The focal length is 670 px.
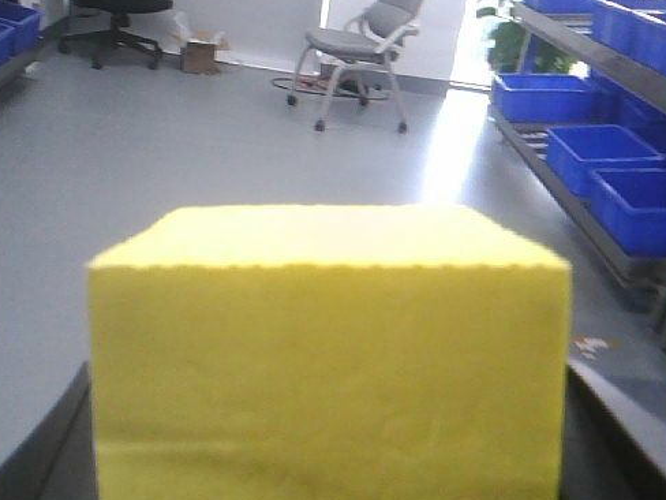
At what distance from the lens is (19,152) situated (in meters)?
2.64

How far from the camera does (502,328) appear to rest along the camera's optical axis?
77 millimetres

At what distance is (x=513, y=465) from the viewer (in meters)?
0.08

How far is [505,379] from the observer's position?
7.9 centimetres

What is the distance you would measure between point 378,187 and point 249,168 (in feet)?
1.80

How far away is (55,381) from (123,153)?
1.40 meters

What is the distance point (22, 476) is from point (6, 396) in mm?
1614

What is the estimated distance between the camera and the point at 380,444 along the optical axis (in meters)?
0.08

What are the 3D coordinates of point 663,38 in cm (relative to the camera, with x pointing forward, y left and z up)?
(196.8, -96.7, 61.8)

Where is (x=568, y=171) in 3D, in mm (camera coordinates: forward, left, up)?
(2462, -858, 287)

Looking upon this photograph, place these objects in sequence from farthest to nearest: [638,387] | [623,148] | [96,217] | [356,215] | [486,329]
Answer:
[623,148] > [96,217] > [638,387] > [356,215] > [486,329]

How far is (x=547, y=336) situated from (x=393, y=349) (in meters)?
0.02

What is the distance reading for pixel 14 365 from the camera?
1604 mm

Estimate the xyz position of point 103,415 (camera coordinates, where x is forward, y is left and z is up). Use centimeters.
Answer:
(7.8, 2.6, -1.9)

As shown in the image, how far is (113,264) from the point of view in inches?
2.93

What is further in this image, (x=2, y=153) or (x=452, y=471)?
(x=2, y=153)

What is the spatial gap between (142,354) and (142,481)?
16 mm

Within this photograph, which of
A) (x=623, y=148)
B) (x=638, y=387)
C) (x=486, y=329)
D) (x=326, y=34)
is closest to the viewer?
(x=486, y=329)

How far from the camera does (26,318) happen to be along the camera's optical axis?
1.76 meters

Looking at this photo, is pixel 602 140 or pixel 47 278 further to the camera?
pixel 602 140

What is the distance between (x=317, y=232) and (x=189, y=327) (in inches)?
0.81

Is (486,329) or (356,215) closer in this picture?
(486,329)

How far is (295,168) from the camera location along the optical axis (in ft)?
9.44
